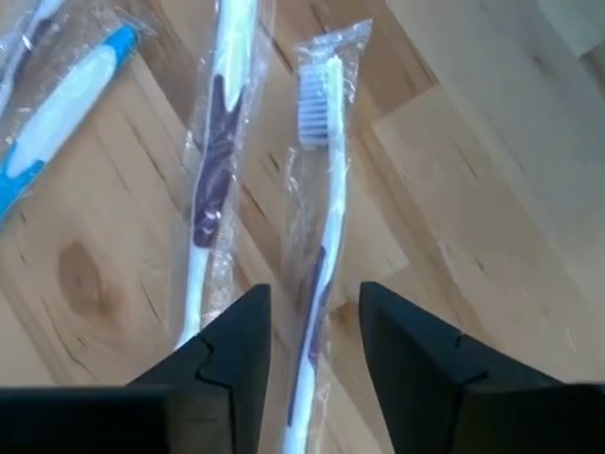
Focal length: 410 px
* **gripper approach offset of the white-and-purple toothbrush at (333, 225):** 3.4cm.
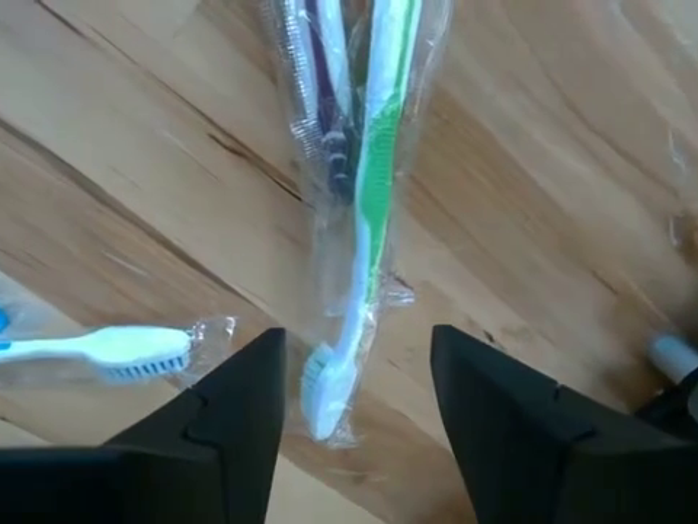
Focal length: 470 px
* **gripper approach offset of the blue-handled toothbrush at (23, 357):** 3.6cm.
